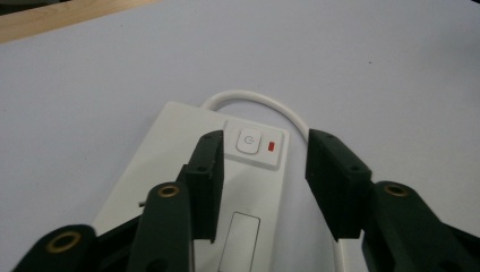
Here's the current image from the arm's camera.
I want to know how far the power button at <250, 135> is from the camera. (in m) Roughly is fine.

roughly 0.15 m

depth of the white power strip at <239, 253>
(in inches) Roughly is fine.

roughly 4 in

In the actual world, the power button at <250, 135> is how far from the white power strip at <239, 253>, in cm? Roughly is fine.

roughly 7 cm

